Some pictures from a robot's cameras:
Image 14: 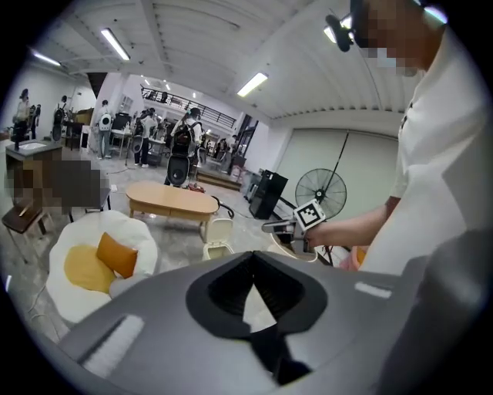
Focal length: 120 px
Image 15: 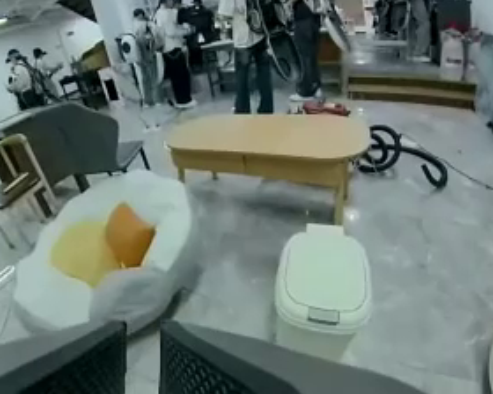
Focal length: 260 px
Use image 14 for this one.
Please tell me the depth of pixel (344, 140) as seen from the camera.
1.90 m.

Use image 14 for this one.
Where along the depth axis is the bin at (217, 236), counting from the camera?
0.84 m.

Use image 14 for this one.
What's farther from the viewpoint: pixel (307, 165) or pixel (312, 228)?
Pixel (307, 165).

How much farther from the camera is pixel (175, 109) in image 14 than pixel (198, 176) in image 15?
3.74 m.

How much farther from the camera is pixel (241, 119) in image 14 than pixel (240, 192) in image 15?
5.20 m.

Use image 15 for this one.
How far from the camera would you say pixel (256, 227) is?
1.42 m.

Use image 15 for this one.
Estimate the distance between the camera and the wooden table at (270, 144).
1.16 m.

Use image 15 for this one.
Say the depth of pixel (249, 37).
2.21 m.

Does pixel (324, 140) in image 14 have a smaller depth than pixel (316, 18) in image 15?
Yep.

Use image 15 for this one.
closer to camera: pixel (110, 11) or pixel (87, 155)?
Pixel (87, 155).

